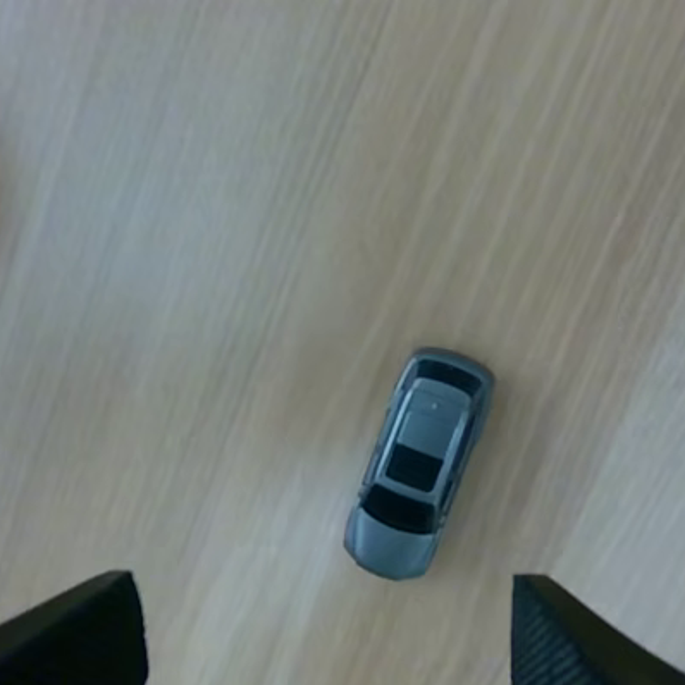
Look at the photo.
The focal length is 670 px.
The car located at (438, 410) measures 1 in across.
